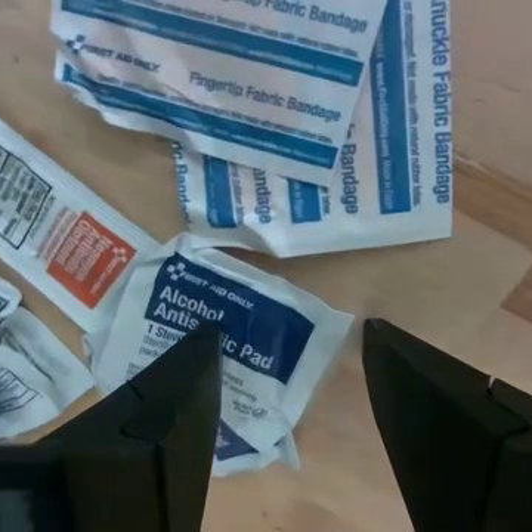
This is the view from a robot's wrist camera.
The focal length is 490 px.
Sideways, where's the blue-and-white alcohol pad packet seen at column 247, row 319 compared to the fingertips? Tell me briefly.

Just about 1.3cm to the left.

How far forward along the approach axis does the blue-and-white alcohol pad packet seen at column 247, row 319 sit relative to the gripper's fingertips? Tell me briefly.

About 0.6cm, forward only.

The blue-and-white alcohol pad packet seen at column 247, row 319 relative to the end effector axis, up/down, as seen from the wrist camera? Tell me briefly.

Looks like 0.4cm up.

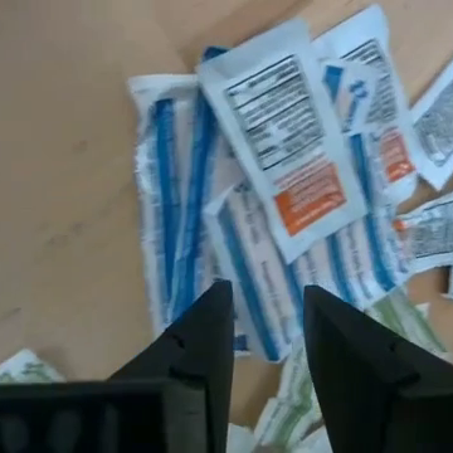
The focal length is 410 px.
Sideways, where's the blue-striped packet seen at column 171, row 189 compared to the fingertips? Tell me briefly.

Just about 2.8cm to the left.

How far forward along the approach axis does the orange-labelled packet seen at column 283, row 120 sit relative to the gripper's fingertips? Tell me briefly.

About 2.4cm, forward only.

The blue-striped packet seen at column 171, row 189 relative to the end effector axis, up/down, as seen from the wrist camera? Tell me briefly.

Looks like 2.8cm up.

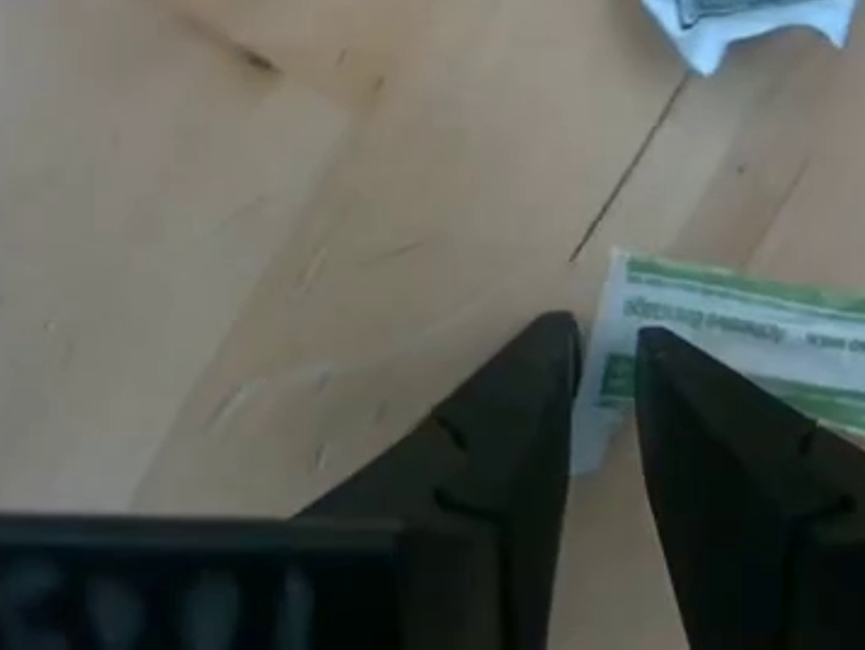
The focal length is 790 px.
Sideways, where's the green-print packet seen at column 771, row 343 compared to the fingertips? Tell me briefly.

Just about 2.5cm to the right.

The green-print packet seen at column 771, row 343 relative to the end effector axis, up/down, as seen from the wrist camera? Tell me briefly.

Looks like 0.3cm up.

